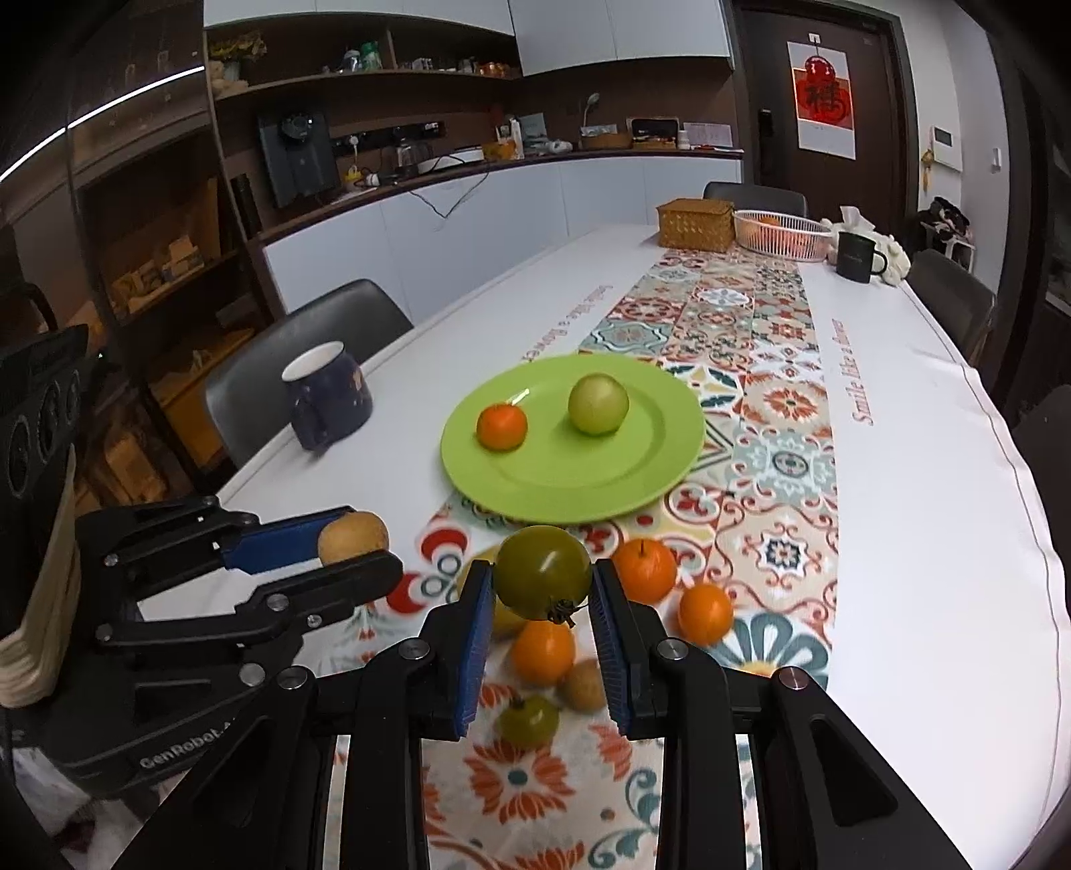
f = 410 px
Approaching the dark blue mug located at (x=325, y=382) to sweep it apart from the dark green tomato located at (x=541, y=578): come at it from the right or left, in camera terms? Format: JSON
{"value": "right"}

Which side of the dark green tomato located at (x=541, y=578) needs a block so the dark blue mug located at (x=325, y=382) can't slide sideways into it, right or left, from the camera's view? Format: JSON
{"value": "left"}

